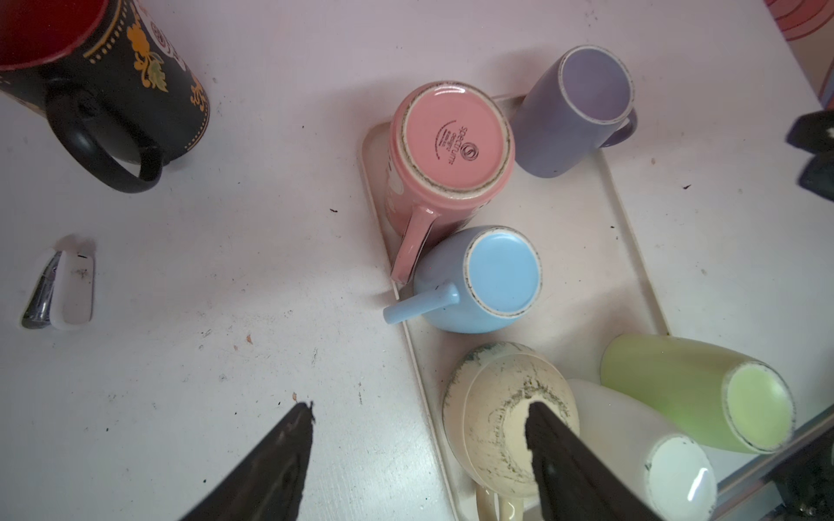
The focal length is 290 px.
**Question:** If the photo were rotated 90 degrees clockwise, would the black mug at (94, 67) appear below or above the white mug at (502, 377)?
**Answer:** Above.

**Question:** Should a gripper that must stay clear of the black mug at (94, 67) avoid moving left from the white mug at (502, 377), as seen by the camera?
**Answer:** Yes.

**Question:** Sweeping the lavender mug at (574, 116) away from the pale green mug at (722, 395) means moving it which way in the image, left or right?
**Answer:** Left.

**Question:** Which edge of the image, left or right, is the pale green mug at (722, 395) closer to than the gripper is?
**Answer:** Right.

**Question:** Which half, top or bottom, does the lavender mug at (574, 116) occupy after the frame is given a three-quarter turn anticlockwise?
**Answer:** Bottom.

